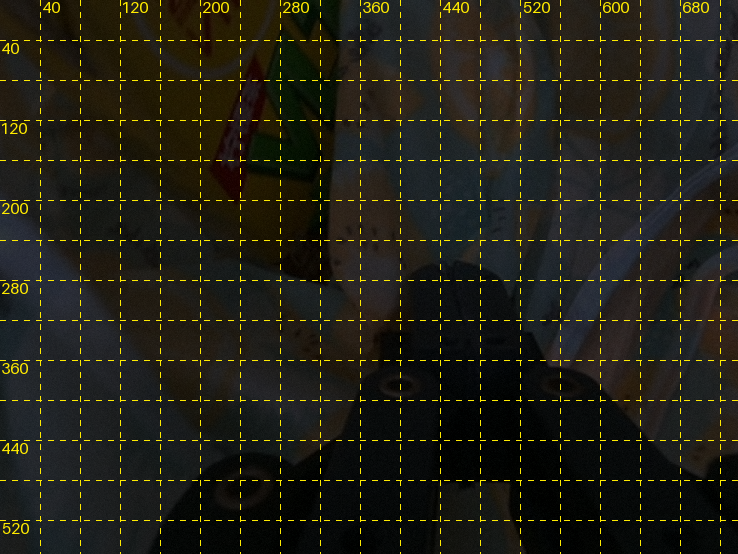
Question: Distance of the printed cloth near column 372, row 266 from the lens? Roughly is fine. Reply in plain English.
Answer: From the lens, the printed cloth near column 372, row 266 is about 12 cm away.

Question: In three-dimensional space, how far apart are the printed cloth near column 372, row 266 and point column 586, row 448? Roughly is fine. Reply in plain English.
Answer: The distance of the printed cloth near column 372, row 266 from point column 586, row 448 is about 7 cm.

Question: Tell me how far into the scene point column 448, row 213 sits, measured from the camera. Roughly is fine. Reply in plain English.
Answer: From the look of it, point column 448, row 213 is 14 cm from the camera.

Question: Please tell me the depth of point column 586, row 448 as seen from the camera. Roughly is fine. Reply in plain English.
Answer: The distance from the camera to point column 586, row 448 is 6 cm.

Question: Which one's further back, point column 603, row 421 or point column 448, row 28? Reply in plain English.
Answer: Checking point column 603, row 421 against point column 448, row 28, the farther from the camera turns out to be point column 448, row 28.

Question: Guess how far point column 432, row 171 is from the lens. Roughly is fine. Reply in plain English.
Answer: Seen from the camera, point column 432, row 171 lies at a depth of 14 cm.

